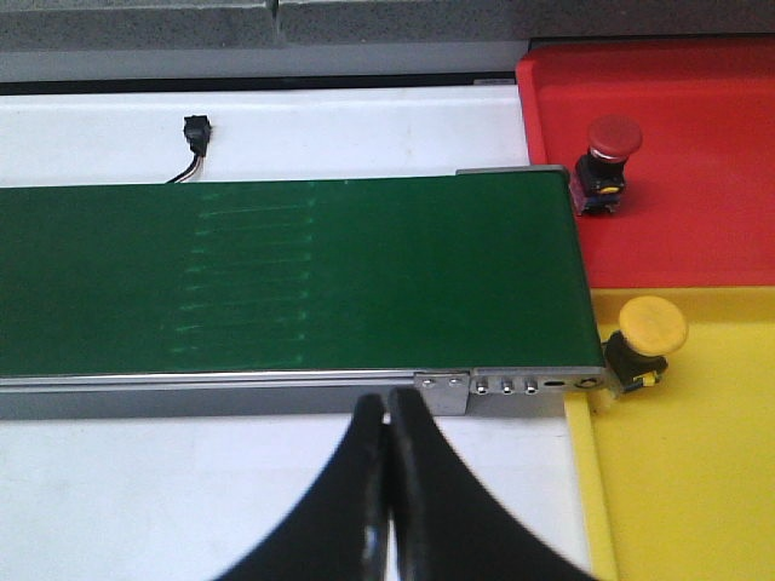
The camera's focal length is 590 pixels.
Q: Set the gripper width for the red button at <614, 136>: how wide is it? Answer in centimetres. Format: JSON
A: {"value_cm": 3.6}
